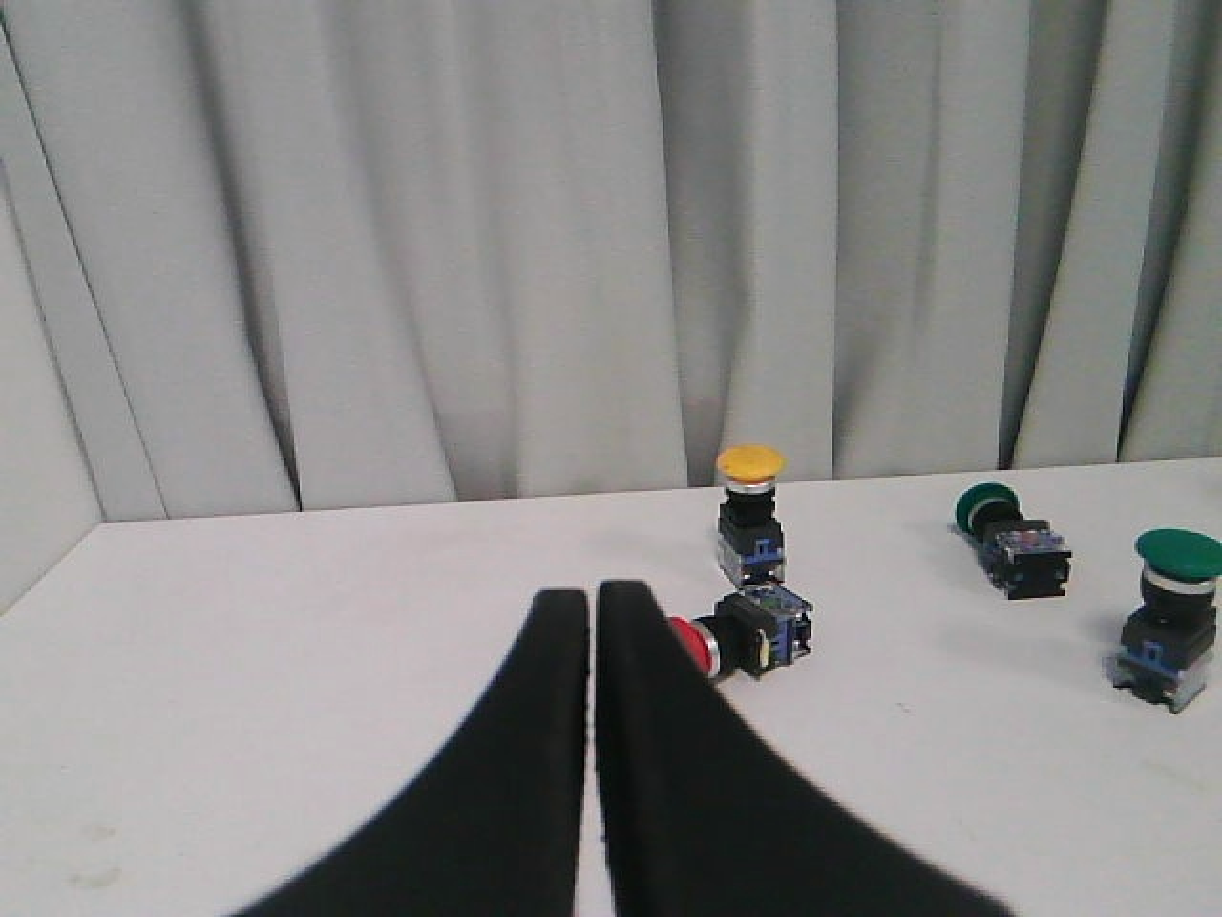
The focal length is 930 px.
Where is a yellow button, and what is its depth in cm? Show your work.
Position in the image: (753, 463)
Endpoints: (719, 467), (783, 460)
Size in the image = √((783 - 719)² + (467 - 460)²) = 64 px
Actual size ≈ 3.7 cm
Distance from the camera = focal length × actual size / size in the image = 930 × 3.7 / 64 = 53.8 cm
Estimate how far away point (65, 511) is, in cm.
65.6
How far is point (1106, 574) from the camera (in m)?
0.541
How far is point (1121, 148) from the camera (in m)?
0.579
